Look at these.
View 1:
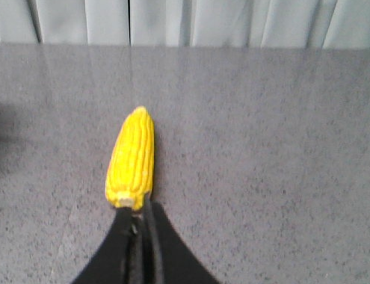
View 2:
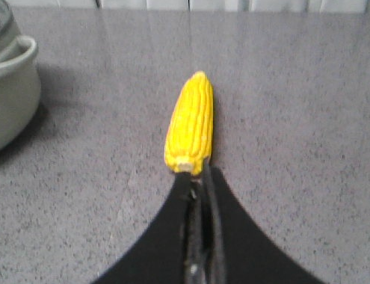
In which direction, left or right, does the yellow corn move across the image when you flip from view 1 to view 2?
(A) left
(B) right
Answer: (B)
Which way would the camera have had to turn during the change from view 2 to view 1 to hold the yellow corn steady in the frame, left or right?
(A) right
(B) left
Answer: (B)
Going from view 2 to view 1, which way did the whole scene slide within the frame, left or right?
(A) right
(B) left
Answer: (B)
